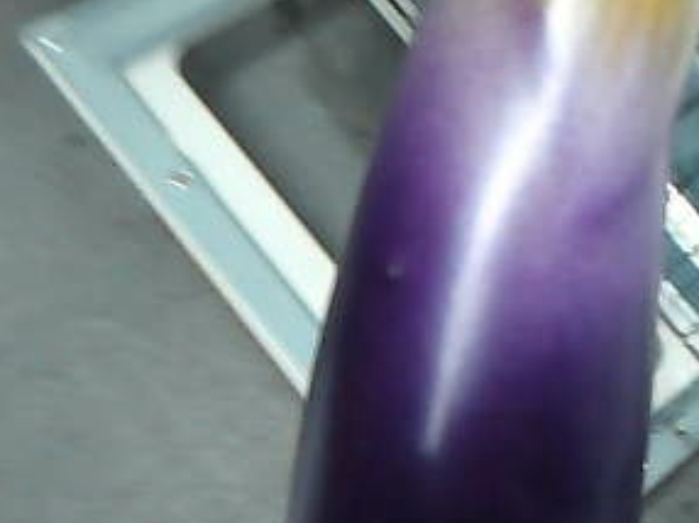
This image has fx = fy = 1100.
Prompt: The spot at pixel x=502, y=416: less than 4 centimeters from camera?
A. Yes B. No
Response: B.

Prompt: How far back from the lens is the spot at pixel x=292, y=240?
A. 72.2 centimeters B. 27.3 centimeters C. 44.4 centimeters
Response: C.

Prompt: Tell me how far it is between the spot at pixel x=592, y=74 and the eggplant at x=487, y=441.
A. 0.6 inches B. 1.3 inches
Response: B.

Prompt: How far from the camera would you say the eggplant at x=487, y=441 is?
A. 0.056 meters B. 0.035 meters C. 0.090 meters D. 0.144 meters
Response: C.

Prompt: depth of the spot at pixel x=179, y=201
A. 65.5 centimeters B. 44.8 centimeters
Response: B.

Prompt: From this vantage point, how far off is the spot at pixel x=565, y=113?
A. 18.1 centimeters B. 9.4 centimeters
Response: B.

